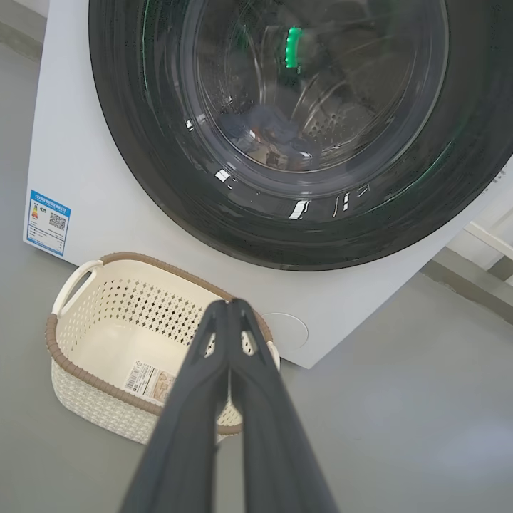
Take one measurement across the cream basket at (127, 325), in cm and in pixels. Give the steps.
Actual size ≈ 22.7 cm
Edge pixels: (75, 413), (165, 262)
Size in the image = √((165 − 75)² + (413 − 262)²) = 176 px
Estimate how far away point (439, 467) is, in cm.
66.5
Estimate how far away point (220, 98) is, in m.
0.437
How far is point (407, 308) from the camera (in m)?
1.111
